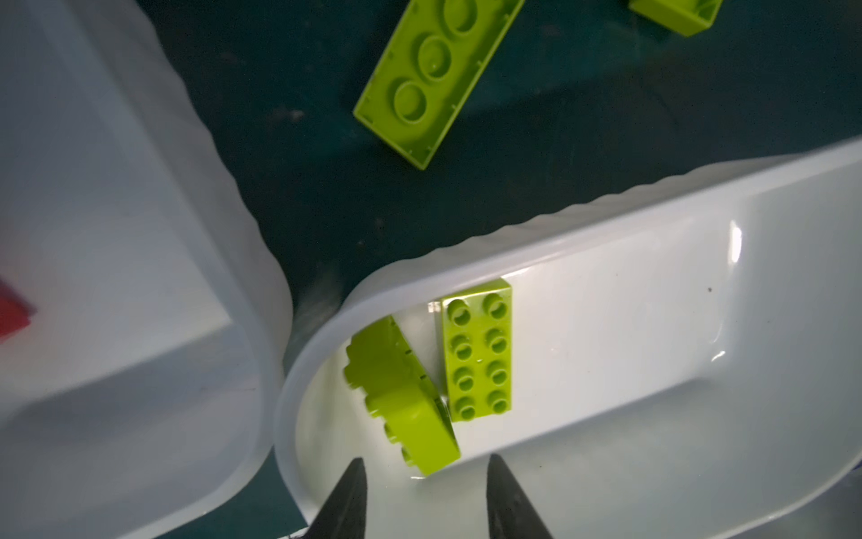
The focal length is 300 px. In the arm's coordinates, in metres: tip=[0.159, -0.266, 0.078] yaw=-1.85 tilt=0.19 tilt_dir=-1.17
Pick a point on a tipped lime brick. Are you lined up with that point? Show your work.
Tipped lime brick: at (402, 401)
Going straight down, the gripper lands at: (410, 386)
Error right in the image ≈ -0.003 m
Error up in the image ≈ -0.006 m
Image right, in the arm's axes = (cos(yaw), sin(yaw)) = (cos(-1.85), sin(-1.85)) = (-0.276, -0.961)
Image up, in the arm's axes = (-sin(yaw), cos(yaw)) = (0.961, -0.276)
Move = error right * image right + error up * image up = -0.003 * (-0.276, -0.961) + (-0.006) * (0.961, -0.276) = (-0.005, 0.005) m
Target = tip + move = (0.159, -0.266) + (-0.005, 0.005) = (0.154, -0.261) m
Distance to move = sqrt((-0.005)^2 + 0.005^2) = 0.007 m
Lined up (within 0.02 m)? 0.007 < 0.02, so yes
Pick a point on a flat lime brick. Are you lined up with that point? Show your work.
Flat lime brick: at (477, 354)
Going straight down, the gripper lands at: (410, 386)
Error right in the image ≈ 0.033 m
Error up in the image ≈ 0.005 m
Image right, in the arm's axes = (cos(yaw), sin(yaw)) = (cos(-1.85), sin(-1.85)) = (-0.276, -0.961)
Image up, in the arm's axes = (-sin(yaw), cos(yaw)) = (0.961, -0.276)
Move = error right * image right + error up * image up = 0.033 * (-0.276, -0.961) + 0.005 * (0.961, -0.276) = (-0.004, -0.033) m
Target = tip + move = (0.159, -0.266) + (-0.004, -0.033) = (0.155, -0.299) m
Distance to move = sqrt((-0.004)^2 + (-0.033)^2) = 0.033 m
Lined up (within 0.02 m)? 0.033 >= 0.02, so no
